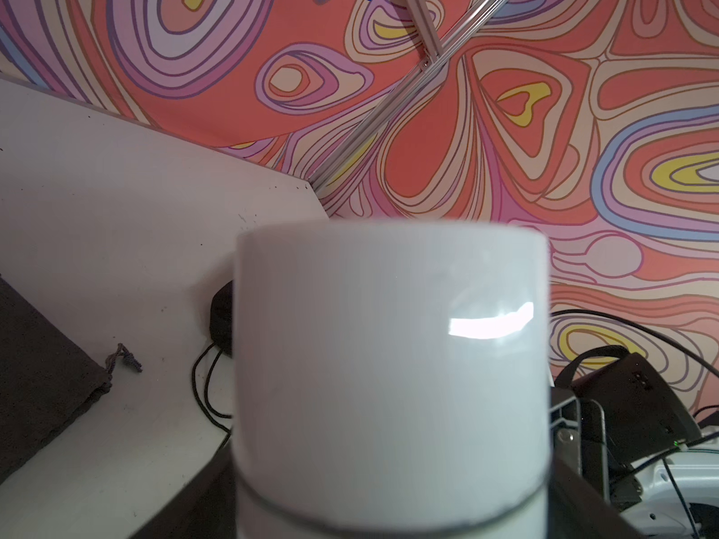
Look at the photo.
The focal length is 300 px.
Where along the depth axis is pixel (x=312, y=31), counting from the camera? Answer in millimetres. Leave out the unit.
553
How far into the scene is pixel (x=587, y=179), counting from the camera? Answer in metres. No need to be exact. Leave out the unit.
0.59
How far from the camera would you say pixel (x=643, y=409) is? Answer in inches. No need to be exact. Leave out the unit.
7
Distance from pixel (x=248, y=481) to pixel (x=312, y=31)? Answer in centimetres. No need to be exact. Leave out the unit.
66
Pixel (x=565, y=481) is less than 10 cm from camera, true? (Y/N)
Y.
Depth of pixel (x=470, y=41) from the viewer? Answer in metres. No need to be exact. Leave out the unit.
0.70
